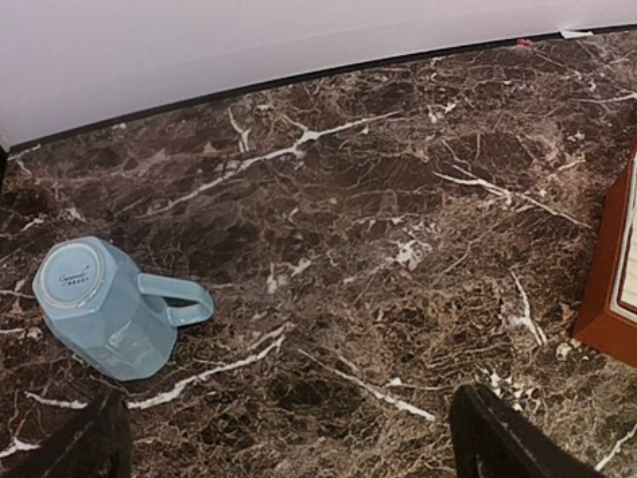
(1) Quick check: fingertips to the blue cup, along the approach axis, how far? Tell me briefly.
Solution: Estimated 0.142 m.
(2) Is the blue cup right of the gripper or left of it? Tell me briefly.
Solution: Left, I think.
